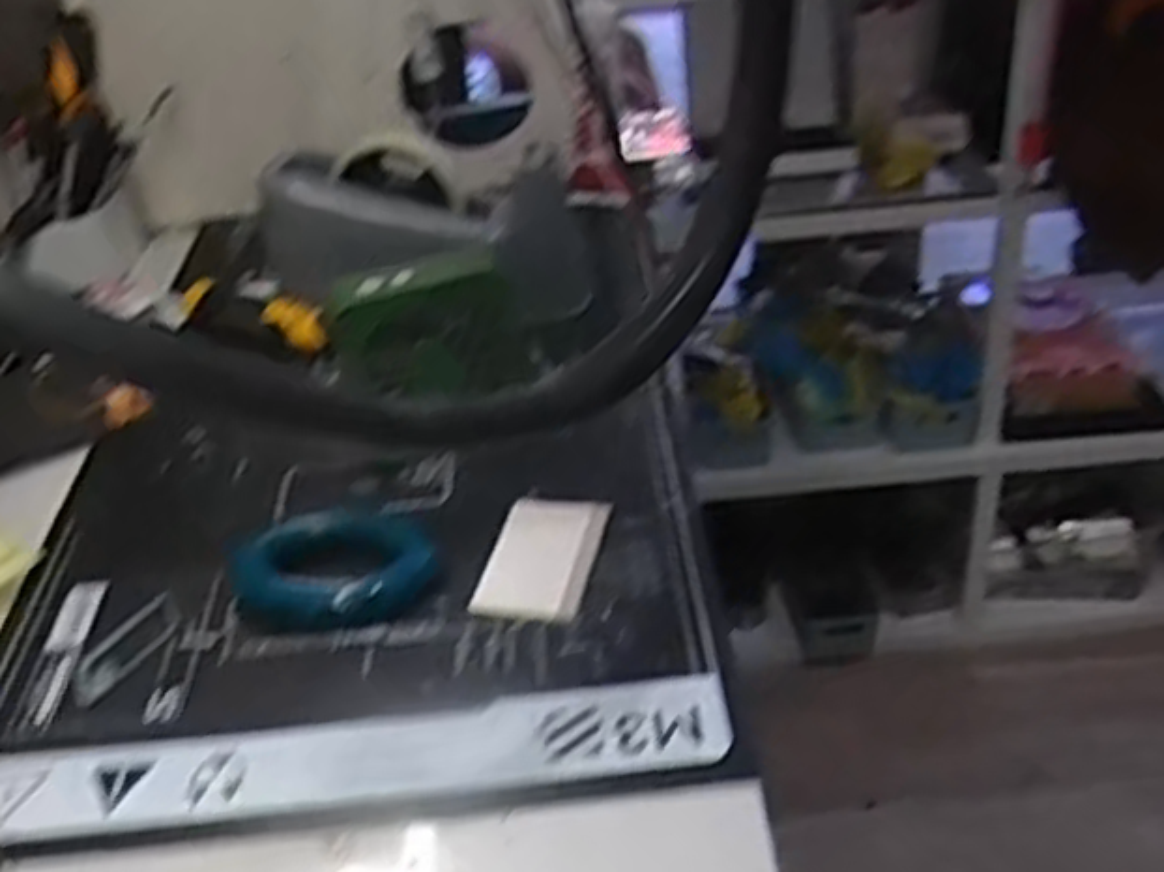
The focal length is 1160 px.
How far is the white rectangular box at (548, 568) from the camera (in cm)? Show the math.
Edge pixels: (468, 611), (612, 505)
Physical span ~ 8.5 cm
Apparent span = sqrt((612 - 468)**2 + (611 - 505)**2) = 179 px
Depth = focal length * physical span / apparent span = 1160 * 8.5 / 179 = 55.1 cm
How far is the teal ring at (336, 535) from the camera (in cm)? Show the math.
Edge pixels: (229, 579), (439, 559)
Physical span ~ 9.6 cm
Apparent span = sqrt((439 - 229)**2 + (579 - 559)**2) = 211 px
Depth = focal length * physical span / apparent span = 1160 * 9.6 / 211 = 52.8 cm
